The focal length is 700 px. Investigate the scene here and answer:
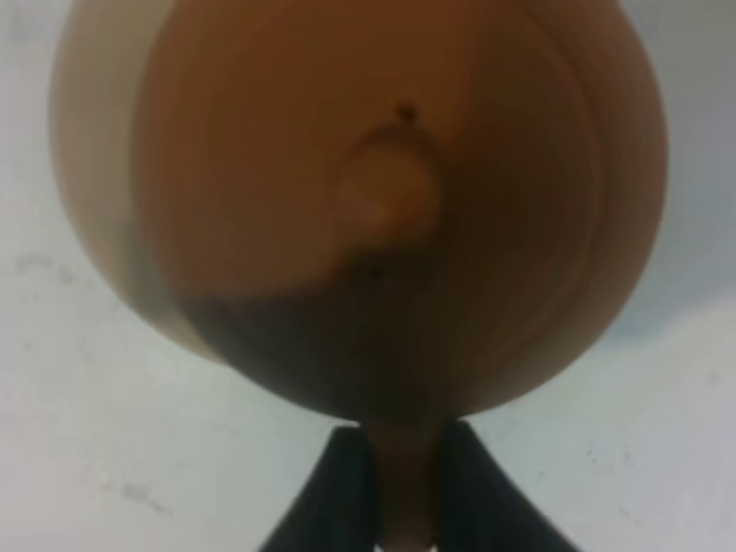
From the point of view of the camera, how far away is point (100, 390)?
6.84 inches

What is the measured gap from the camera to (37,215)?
0.534ft

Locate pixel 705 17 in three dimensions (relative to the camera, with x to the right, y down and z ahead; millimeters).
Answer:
(73, -57, 154)

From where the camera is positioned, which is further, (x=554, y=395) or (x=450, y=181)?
(x=554, y=395)

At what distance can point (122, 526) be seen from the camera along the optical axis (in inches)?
7.21

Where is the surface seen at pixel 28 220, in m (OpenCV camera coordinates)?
(-0.079, -0.013, 0.163)

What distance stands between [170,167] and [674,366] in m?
0.129

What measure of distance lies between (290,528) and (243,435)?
9.5 cm

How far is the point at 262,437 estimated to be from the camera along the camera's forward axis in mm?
178

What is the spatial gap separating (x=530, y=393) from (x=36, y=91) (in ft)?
0.443

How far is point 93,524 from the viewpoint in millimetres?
183

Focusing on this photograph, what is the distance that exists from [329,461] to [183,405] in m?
0.083

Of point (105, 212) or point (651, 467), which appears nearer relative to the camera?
point (105, 212)

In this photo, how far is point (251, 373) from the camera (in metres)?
0.171

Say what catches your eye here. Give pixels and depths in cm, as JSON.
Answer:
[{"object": "lid", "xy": [483, 196], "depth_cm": 15.6}, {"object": "loop handle", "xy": [403, 500], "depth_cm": 10.9}]

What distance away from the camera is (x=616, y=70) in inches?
6.10

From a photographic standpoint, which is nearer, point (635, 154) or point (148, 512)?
point (635, 154)

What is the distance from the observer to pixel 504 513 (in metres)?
0.086
